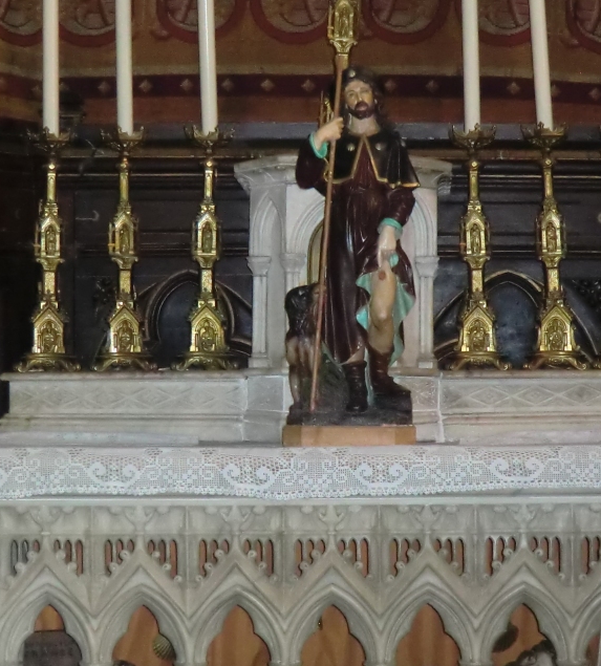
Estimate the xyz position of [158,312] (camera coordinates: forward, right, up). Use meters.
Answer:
(5.78, -0.56, 0.08)

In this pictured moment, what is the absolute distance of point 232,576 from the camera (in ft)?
14.2

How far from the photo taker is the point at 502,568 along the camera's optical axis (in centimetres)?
435

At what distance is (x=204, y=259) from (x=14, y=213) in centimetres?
113

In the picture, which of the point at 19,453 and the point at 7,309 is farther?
the point at 7,309

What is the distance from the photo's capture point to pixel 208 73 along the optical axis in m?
4.84

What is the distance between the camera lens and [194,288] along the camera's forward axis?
19.0 ft

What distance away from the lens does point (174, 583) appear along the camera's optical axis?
435 cm

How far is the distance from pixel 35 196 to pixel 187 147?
63 cm

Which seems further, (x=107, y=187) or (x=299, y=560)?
(x=107, y=187)

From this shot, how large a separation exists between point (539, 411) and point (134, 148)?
1.63 m

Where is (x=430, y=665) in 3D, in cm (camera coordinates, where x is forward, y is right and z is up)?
(515, 46, -117)

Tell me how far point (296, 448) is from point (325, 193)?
847 millimetres

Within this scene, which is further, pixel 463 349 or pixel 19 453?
pixel 463 349

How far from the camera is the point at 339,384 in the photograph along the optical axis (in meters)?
4.42

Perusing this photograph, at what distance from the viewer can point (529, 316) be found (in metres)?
5.79

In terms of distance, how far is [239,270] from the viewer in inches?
227

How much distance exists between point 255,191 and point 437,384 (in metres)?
0.92

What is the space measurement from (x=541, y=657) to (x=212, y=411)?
1367 mm

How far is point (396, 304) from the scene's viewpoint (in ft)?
14.6

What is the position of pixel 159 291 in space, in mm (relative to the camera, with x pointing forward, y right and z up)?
(5756, -550, 164)
